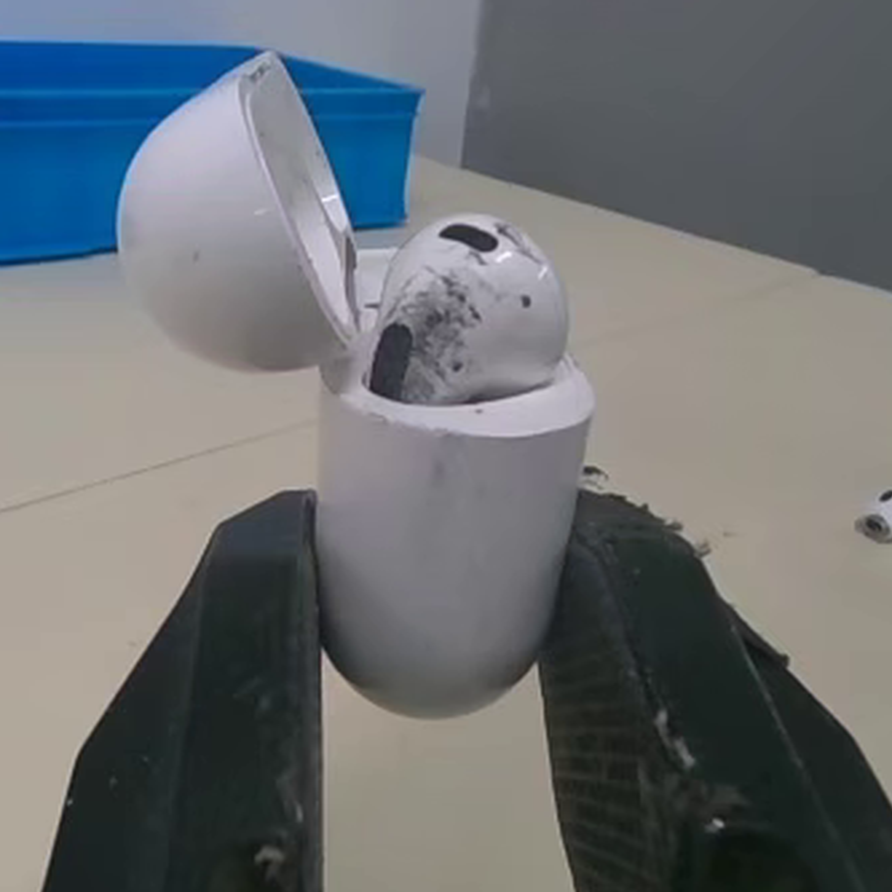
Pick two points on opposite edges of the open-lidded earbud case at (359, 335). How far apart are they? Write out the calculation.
Real size: about 5.0 cm
Edge pixels: (220, 77), (534, 660)
Size in pixels = sqrt((534 - 220)^2 + (660 - 77)^2) = 662 px
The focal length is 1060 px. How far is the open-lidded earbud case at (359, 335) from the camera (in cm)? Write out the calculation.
Depth = focal length * real size / size in pixels = 1060 * 5.0 / 662 = 8.0 cm
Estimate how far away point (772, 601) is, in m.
0.289
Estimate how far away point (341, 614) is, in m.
0.082
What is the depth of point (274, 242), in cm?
7.0
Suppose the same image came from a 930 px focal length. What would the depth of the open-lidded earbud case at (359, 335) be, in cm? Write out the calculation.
Depth = focal length * real size / size in pixels = 930 * 5.0 / 662 = 7.0 cm
